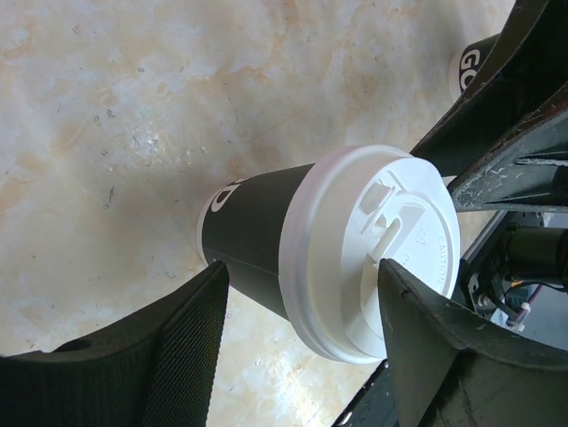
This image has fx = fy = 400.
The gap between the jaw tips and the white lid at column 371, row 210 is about 0.033 m.
